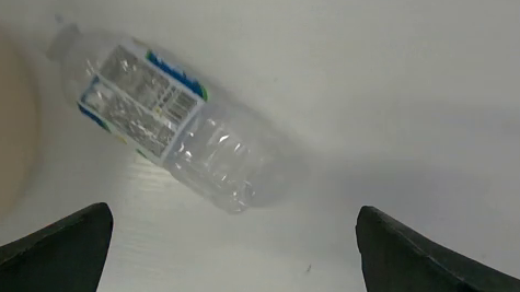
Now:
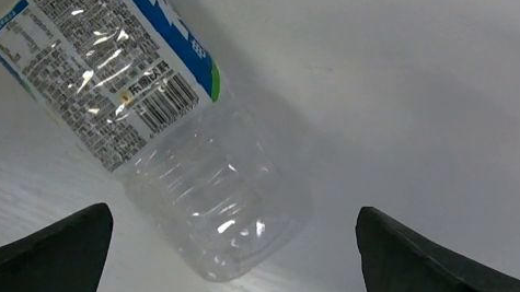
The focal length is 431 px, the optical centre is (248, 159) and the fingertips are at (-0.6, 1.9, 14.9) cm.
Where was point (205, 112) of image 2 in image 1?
[203, 107]
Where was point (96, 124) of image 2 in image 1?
[146, 129]
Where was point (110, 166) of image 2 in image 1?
[158, 153]
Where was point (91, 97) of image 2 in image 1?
[140, 116]
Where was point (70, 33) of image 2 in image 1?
[122, 86]
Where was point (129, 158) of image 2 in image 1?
[167, 144]
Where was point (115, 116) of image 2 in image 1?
[155, 122]
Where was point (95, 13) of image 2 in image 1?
[133, 72]
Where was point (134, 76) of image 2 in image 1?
[159, 98]
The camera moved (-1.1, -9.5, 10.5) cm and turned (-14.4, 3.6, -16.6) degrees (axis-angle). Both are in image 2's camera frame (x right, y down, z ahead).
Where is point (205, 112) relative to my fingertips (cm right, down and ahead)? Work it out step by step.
In image 1: (203, 107)
Lens distortion: small
Corrected for the turn = (203, 107) rotated by (14.4, -3.6, 16.6) degrees = (206, -24)
Shift in y = -24 − 112 = -136 px
Pixels from centre = -24 − 159 = -183 px
Depth = (focal length × move down − pixels from centre × move ahead) ÷ shift = (431 × (-9.5) − (-183) × 10.5) ÷ (-136) = (-4094.5 − (-1921.5)) ÷ (-136) = -2173 ÷ (-136) = 16.0 cm
Right of the camera = (x − centre x) × depth ÷ focal length = (205 − 248) × 16.0 ÷ 431 = -1.6 cm
Down from the camera = (y − centre y) × depth ÷ focal length = (112 − 159) × 16.0 ÷ 431 = -1.7 cm
Offset = (right, down, depth) − fingertips = (-1.6, -1.7, 16.0) − (-0.6, 1.9, 14.9) = (-1.0, -3.6, 1.1) cm
Between the fingers? no
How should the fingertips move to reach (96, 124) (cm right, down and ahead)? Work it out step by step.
In image 1: (146, 129)
Lens distortion: small
Corrected for the turn = (146, 129) rotated by (14.4, -3.6, 16.6) degrees = (140, -19)
Shift in y = -19 − 124 = -143 px
Pixels from centre = -19 − 159 = -178 px
Depth = (focal length × move down − pixels from centre × move ahead) ÷ shift = (431 × (-9.5) − (-178) × 10.5) ÷ (-143) = (-4094.5 − (-1869)) ÷ (-143) = -2225.5 ÷ (-143) = 15.6 cm
Right of the camera = (x − centre x) × depth ÷ focal length = (96 − 248) × 15.6 ÷ 431 = -5.5 cm
Down from the camera = (y − centre y) × depth ÷ focal length = (124 − 159) × 15.6 ÷ 431 = -1.3 cm
Offset = (right, down, depth) − fingertips = (-5.5, -1.3, 15.6) − (-0.6, 1.9, 14.9) = (-4.9, -3.2, 0.7) cm
Between the fingers? no
